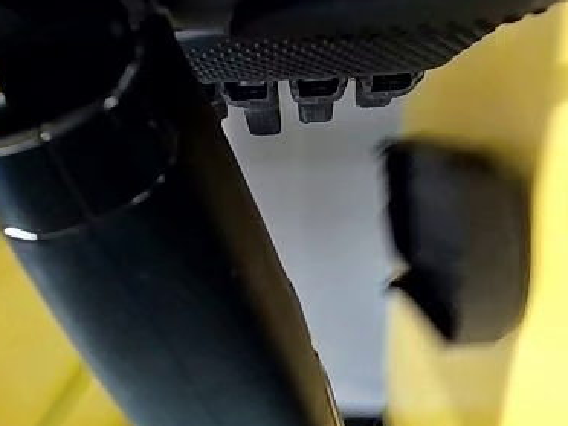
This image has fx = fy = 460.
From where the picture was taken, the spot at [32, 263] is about 6.6 cm away.
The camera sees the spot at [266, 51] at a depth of 7.4 cm.
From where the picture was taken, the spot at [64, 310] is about 7.0 cm away.
